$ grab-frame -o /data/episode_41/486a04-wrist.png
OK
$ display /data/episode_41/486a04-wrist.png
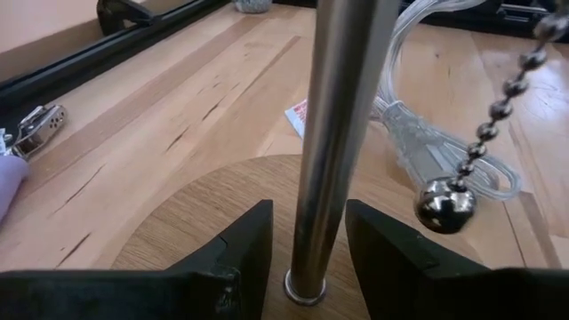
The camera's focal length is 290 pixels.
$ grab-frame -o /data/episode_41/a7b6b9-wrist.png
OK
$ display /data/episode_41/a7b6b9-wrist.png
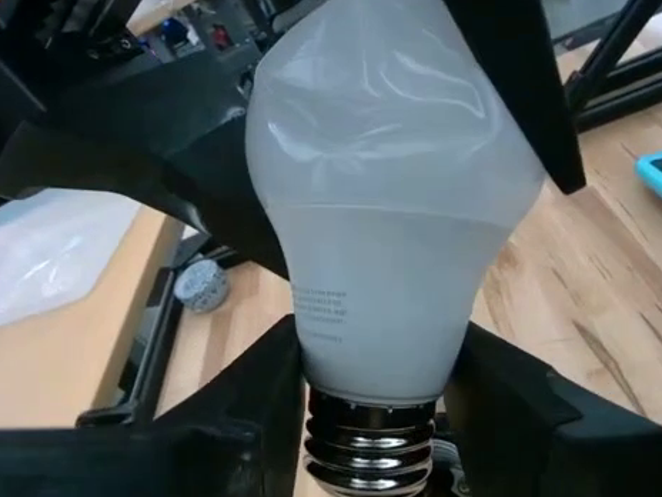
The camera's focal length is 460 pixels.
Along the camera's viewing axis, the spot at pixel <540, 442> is 61 mm out.
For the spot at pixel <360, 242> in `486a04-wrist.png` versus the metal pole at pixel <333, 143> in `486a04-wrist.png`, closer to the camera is the metal pole at pixel <333, 143> in `486a04-wrist.png`.
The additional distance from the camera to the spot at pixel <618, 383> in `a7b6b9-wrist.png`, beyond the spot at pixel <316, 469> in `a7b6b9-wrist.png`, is 221 mm.
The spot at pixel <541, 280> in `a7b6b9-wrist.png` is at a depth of 386 mm.
